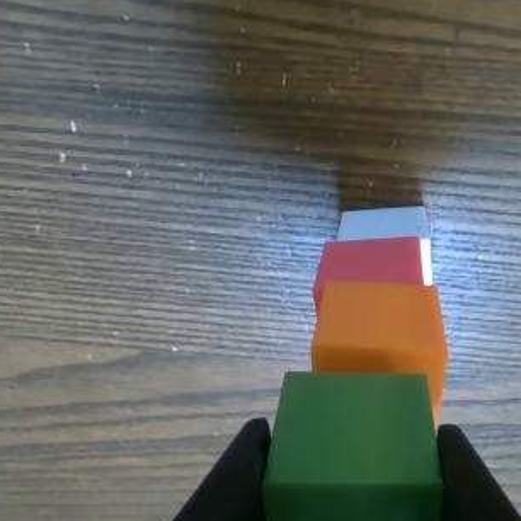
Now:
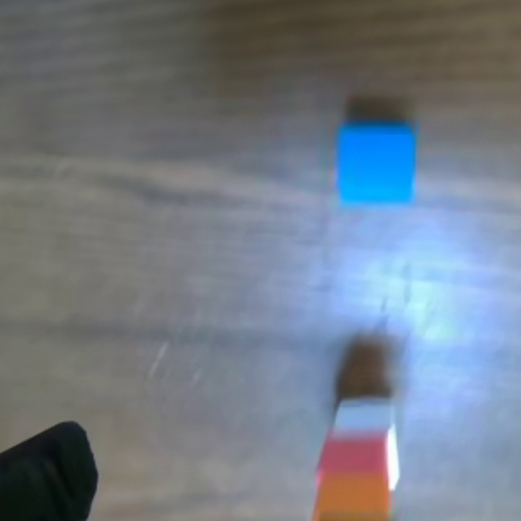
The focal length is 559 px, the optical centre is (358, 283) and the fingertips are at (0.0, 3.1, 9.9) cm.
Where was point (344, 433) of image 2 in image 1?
[359, 237]
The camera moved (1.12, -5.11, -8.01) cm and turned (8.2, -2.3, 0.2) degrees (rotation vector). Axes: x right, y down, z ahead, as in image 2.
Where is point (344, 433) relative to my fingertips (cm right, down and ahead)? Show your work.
Match in image 1: (359, 237)
Lens distortion: small
With the camera's turn undone = (359, 237) rotated by (-8.2, 2.3, -0.2) degrees = (381, 317)
Shift in y = 317 - 433 = -116 px
Pixels from centre = 317 - 283 = 34 px
Depth = (focal length · move down - pixels from centre · move ahead) / shift = (559 · (-5.11) - 34 · (-8.01)) / (-116) = (-2856.49 - (-272.34)) / (-116) = -2584.15 / (-116) = 22.3 cm
Right of the camera = (x - centre x) · depth / focal length = (344 - 358) · 22.3 / 559 = -0.6 cm
Down from the camera = (y - centre y) · depth / focal length = (433 - 283) · 22.3 / 559 = 6.0 cm
From the fingertips = (right, down, depth) - fingertips = (-0.6, 6.0, 22.3) - (0.0, 3.1, 9.9) = (-0.6, 2.9, 12.4) cm
Between the fingers? no
